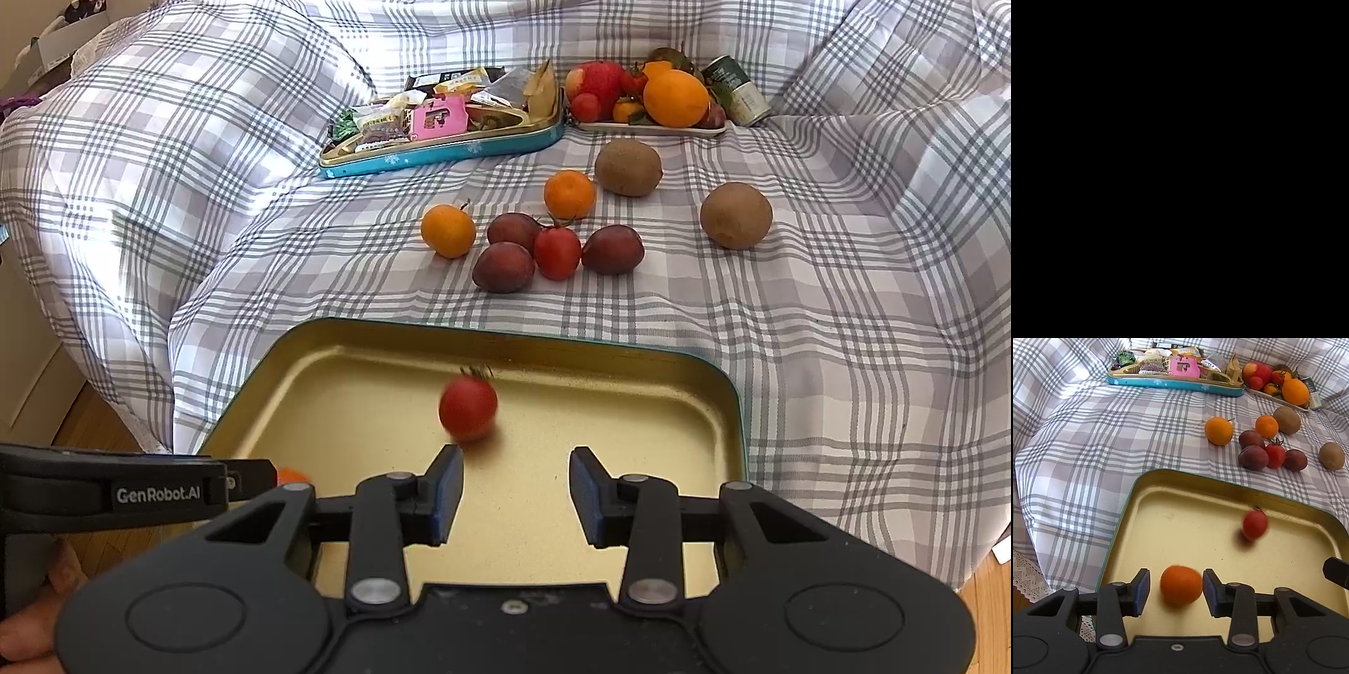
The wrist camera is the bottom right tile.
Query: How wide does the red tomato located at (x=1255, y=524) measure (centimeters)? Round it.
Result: That'd be about 4 cm.
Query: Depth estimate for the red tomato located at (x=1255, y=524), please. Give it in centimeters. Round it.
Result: It's about 24 cm away.
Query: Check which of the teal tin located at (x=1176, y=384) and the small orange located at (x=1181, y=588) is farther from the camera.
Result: The teal tin, by depth.
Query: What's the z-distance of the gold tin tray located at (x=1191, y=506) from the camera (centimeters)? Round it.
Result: Close to 27 cm.
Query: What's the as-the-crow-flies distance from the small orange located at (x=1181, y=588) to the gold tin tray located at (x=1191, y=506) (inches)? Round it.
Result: It's about 5 in.
